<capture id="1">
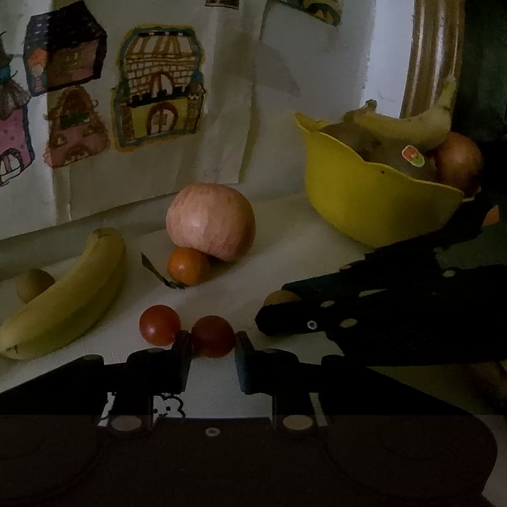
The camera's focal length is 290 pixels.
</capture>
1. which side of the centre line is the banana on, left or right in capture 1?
Left.
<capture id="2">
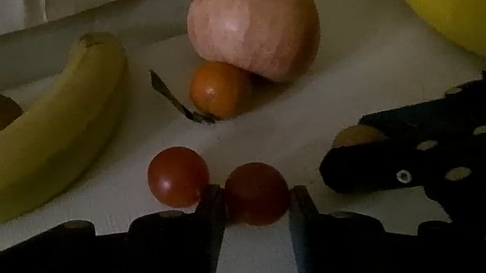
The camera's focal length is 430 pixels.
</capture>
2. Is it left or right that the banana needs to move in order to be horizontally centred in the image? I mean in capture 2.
Right.
